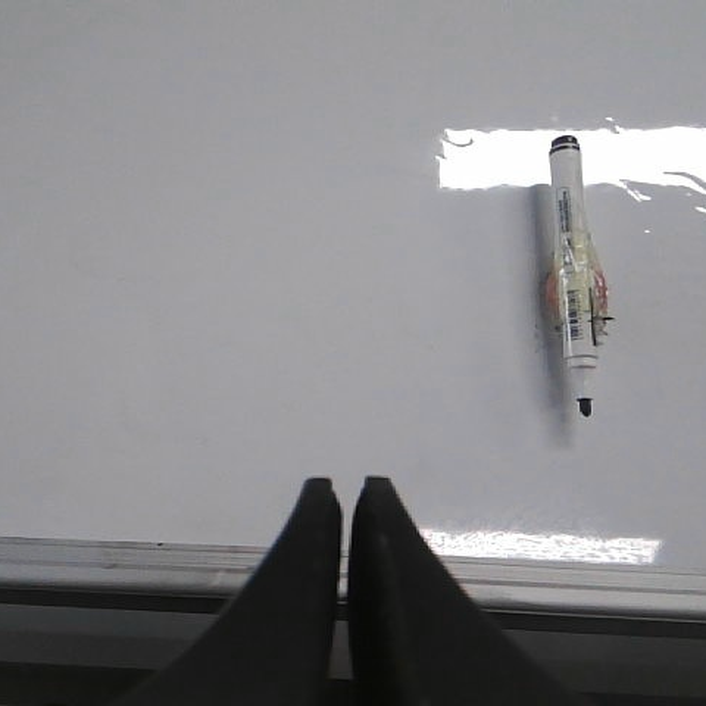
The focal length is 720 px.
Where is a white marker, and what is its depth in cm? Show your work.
Pixel: (575, 293)
Edges: (550, 156), (592, 374)
Apparent size = √((592 - 550)² + (374 - 156)²) = 222 px
Physical size ≈ 11.2 cm
Depth = focal length × physical size / apparent size = 720 × 11.2 / 222 = 36.3 cm
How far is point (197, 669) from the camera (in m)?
0.065
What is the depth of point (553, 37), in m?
0.410
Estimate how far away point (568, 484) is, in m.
0.329
